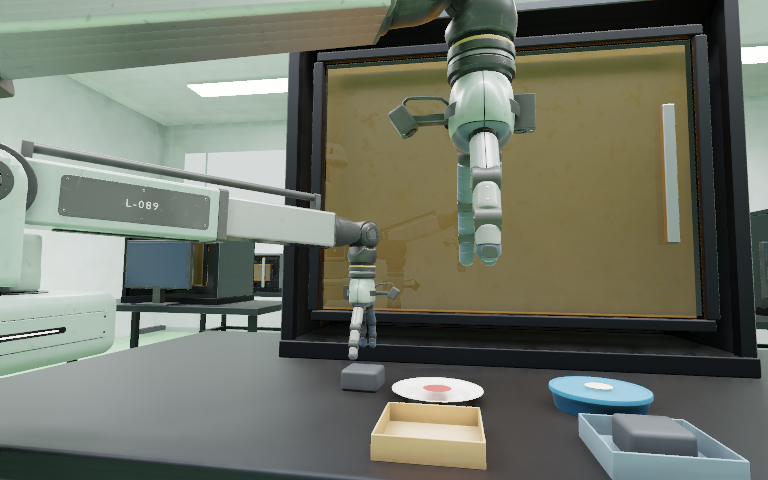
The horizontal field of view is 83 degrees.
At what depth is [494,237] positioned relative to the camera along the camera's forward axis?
29.9cm

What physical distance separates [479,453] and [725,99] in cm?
116.3

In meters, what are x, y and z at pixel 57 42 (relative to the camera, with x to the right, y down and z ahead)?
(-0.219, -0.132, 0.291)

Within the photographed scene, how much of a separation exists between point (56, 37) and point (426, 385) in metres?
0.793

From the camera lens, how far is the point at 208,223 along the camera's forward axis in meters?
0.695

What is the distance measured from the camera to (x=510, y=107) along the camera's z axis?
0.361 meters

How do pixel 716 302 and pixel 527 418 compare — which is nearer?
pixel 527 418

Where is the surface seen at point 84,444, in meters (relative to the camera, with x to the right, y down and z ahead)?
(-0.429, 0.293, 0.624)

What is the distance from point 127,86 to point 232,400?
6.366 metres

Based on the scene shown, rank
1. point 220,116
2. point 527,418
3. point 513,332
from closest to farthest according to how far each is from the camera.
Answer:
1. point 527,418
2. point 513,332
3. point 220,116

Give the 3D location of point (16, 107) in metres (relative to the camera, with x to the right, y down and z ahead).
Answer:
(-4.142, -1.493, 4.904)

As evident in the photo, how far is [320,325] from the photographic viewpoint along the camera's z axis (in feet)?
5.135

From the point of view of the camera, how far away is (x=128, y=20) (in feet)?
0.945

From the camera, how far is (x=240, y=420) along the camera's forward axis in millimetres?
731

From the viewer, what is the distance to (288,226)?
2.639ft

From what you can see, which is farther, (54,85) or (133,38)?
(54,85)

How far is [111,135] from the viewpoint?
6.255 metres

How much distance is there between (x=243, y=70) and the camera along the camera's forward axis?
534.2 cm

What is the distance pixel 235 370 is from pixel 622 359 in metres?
0.988

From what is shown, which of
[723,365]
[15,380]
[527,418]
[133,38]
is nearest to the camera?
[133,38]

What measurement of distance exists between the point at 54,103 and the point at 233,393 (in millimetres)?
6176

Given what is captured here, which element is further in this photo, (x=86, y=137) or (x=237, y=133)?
(x=237, y=133)

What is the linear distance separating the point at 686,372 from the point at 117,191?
1.293 meters
